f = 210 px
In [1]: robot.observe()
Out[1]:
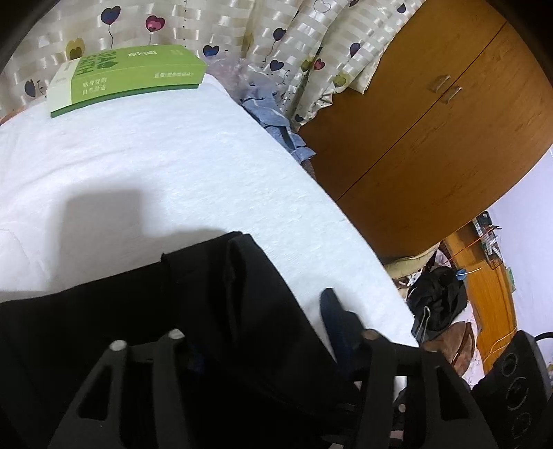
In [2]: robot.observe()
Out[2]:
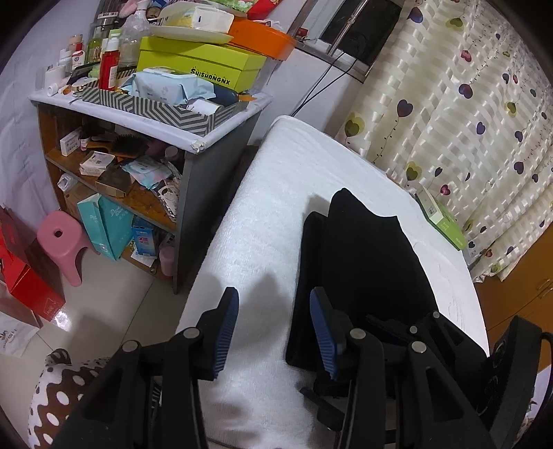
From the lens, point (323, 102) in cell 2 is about 56.7 cm away.
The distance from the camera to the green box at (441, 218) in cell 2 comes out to 46.6 cm.
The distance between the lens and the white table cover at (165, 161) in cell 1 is 16.9 cm.
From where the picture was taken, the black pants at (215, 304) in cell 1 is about 12.0 cm away.
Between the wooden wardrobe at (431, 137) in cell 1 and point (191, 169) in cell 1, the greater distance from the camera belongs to the wooden wardrobe at (431, 137) in cell 1.
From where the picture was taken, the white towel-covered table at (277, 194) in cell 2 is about 23.6 cm away.
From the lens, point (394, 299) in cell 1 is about 21.8 cm away.
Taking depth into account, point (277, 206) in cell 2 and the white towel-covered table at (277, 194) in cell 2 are 2.0 cm apart.
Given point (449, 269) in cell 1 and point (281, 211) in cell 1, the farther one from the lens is point (449, 269) in cell 1.
